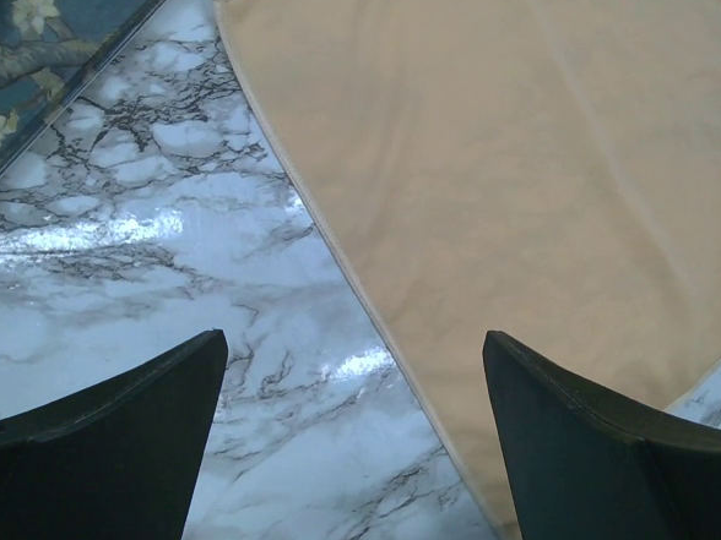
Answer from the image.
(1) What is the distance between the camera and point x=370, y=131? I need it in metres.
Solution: ~0.343 metres.
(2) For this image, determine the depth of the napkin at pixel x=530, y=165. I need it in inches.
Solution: ~15.3 inches.
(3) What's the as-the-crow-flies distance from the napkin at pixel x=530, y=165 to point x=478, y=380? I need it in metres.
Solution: ~0.179 metres.
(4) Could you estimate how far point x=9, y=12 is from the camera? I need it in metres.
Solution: ~0.266 metres.
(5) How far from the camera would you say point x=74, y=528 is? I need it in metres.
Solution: ~0.076 metres.
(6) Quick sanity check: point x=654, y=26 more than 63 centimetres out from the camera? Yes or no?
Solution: No.
